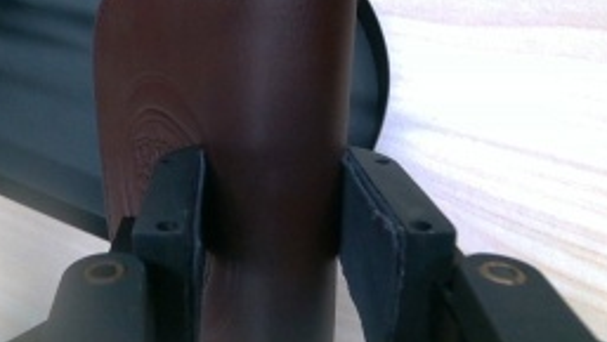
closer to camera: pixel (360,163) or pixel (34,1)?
pixel (360,163)

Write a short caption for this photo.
Gripper holding a brown leather-like item

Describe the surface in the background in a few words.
Pale, wood-grained surface

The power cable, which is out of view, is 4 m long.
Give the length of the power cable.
4 m

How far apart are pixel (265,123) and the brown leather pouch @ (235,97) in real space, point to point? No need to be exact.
around 7 mm

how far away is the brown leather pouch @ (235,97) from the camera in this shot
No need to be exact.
around 90 mm

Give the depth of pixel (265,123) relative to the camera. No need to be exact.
around 89 mm

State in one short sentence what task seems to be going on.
A gripper is grasping a brown leather-like item over a dark tray or plate.

